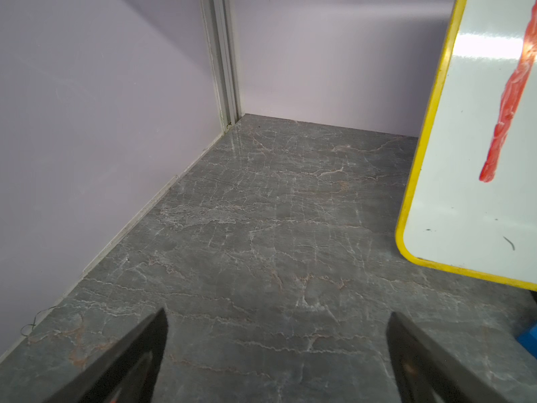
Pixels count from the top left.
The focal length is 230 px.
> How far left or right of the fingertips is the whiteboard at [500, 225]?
18.0 centimeters right
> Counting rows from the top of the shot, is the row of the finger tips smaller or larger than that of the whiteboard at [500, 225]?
larger
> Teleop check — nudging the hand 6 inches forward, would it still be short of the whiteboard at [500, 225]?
no
